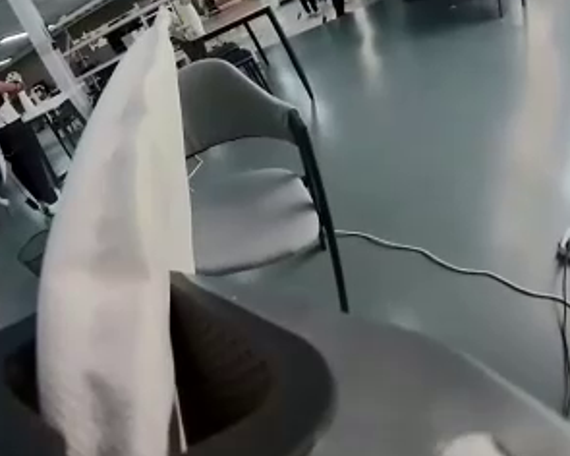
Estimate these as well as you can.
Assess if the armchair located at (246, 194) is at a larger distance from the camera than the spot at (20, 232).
Nope.
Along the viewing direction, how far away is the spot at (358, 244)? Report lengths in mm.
1157mm.
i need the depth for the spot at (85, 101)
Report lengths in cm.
312.3cm.
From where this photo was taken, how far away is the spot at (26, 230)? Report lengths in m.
1.731m.
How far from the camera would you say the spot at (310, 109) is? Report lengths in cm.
199.2cm.
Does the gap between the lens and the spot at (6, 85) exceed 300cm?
Nope.
